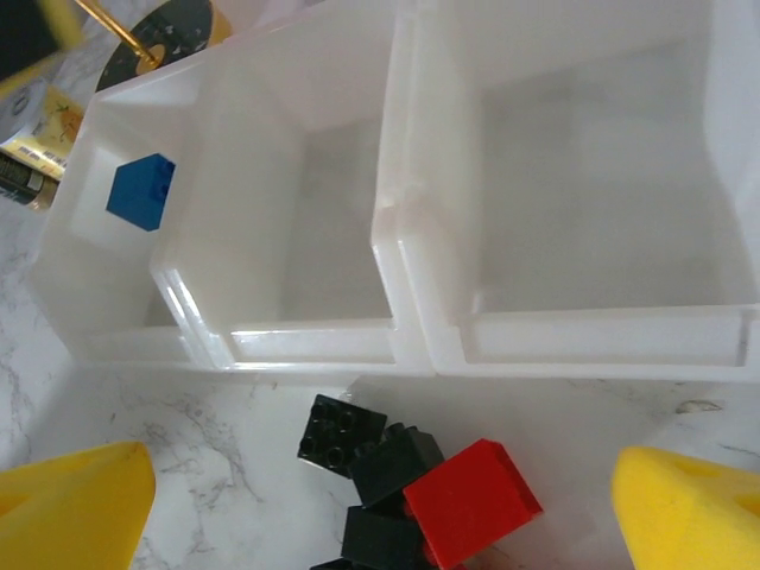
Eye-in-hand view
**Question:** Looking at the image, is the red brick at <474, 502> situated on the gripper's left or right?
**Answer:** Right, no doubt.

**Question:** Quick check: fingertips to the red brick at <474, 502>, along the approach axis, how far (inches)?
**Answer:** Estimated 2.1 in.

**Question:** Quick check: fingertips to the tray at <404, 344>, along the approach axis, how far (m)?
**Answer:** The tray at <404, 344> is 0.097 m ahead.

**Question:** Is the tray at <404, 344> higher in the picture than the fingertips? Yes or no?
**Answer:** Yes.

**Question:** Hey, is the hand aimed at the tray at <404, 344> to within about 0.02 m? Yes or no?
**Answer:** No.

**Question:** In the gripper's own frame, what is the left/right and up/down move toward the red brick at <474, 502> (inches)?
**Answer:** Shift 1.3 in to the right and 2.8 in down.

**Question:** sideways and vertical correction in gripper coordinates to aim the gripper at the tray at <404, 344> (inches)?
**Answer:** Aligning the claw with the tray at <404, 344> in gripper coordinates takes 0.3 in to the right and 1.2 in down.

